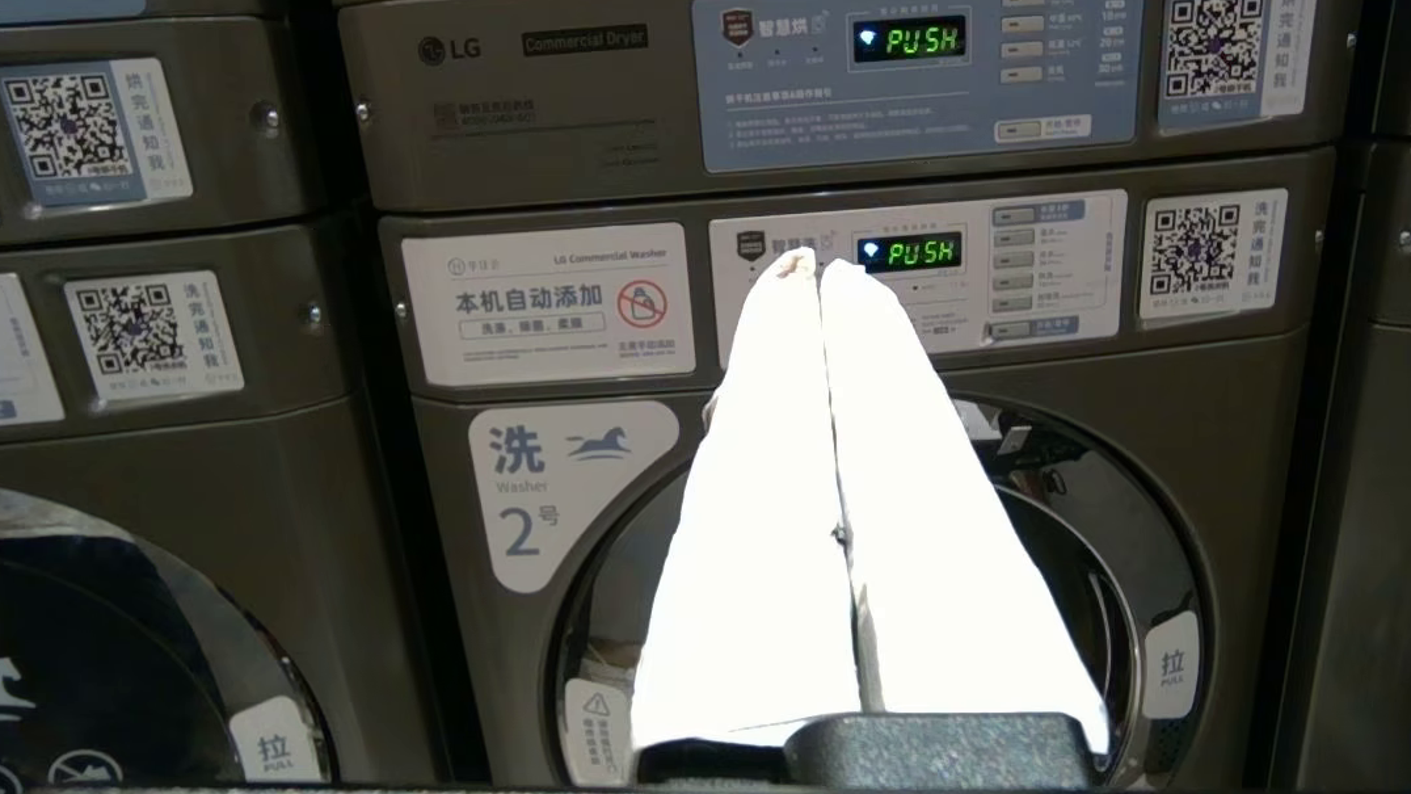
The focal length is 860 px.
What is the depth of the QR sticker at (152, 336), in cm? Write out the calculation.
Physical span ~ 9.6 cm
Endpoints: (82, 342), (229, 330)
Span in the image = sqrt((229 - 82)**2 + (342 - 330)**2) = 147 px
Depth = focal length * physical span / span in the image = 860 * 9.6 / 147 = 56.2 cm
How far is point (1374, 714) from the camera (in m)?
0.711
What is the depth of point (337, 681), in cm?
67.6
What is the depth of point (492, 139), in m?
0.533
